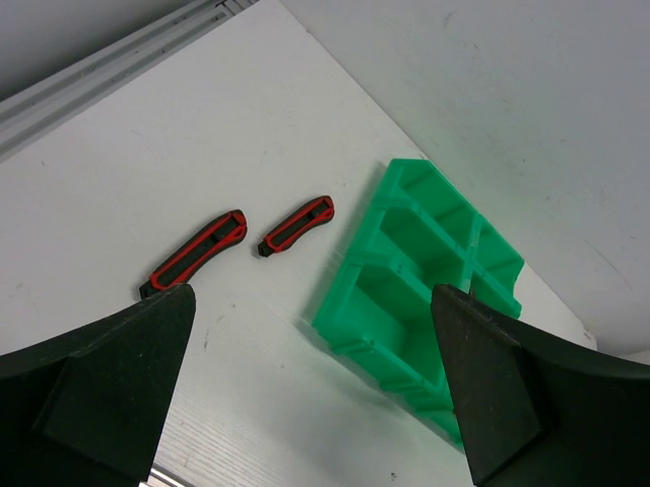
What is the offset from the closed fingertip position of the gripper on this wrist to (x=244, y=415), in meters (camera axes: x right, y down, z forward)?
(-0.083, 0.160, 0.270)

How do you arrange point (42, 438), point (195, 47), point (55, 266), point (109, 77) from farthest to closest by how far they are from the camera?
1. point (195, 47)
2. point (109, 77)
3. point (55, 266)
4. point (42, 438)

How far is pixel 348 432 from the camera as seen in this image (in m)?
0.485

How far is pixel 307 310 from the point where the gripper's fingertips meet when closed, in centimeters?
36.8

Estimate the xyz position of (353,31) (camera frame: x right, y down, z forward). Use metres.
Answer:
(0.047, -0.387, 0.702)

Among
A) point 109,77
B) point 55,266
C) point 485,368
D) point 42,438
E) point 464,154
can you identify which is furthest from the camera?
point 464,154

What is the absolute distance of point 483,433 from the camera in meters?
0.102

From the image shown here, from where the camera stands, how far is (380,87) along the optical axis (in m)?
0.757

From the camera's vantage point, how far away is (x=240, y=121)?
55.8 centimetres

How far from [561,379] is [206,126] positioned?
1.736ft

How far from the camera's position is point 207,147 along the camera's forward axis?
0.511 meters

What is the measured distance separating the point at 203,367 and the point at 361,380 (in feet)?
0.697

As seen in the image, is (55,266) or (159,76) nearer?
(55,266)

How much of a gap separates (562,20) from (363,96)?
335mm

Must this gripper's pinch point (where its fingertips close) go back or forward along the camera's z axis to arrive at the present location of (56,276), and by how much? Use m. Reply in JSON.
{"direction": "forward", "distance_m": 0.213}

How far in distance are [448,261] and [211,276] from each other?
1.233ft

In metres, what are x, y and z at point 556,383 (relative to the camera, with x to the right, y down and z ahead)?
(0.041, 0.024, 0.070)

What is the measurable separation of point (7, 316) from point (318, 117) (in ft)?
1.641

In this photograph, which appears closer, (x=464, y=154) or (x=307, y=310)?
(x=307, y=310)

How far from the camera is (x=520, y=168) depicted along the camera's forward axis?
76.7cm

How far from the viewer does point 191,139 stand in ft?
1.643

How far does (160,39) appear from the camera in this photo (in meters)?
0.563

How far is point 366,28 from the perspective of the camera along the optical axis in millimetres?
693

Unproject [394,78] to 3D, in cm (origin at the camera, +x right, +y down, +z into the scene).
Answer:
(12.5, -31.8, 73.5)

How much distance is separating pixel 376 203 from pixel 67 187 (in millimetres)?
404

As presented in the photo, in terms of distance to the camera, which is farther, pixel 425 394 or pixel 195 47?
pixel 195 47

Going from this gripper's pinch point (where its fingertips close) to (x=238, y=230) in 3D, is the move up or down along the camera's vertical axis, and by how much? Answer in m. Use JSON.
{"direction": "up", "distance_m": 0.038}
